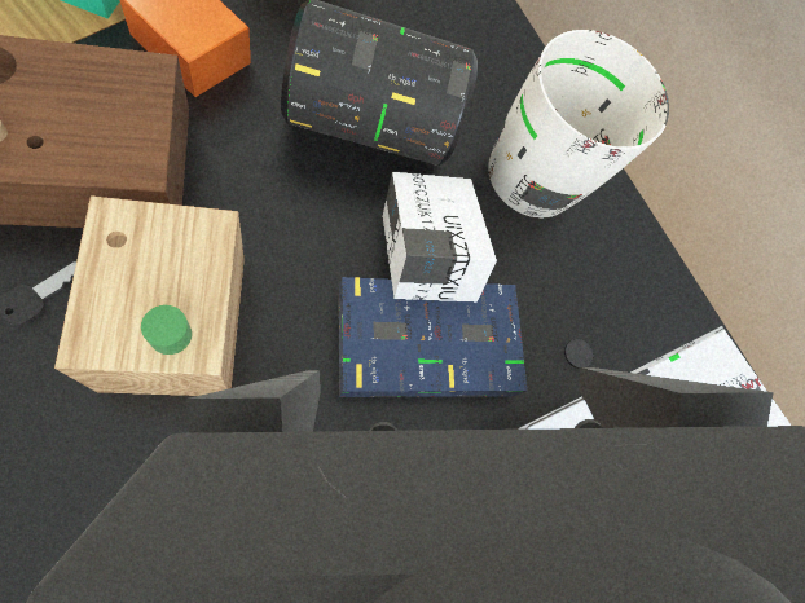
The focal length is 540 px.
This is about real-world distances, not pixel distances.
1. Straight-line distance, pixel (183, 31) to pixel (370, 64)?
12.3 cm
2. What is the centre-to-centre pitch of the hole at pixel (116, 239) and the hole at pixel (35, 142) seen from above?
7.5 cm
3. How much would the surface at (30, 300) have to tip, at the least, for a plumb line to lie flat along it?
90 deg
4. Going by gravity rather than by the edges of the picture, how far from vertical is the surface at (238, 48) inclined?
0 deg
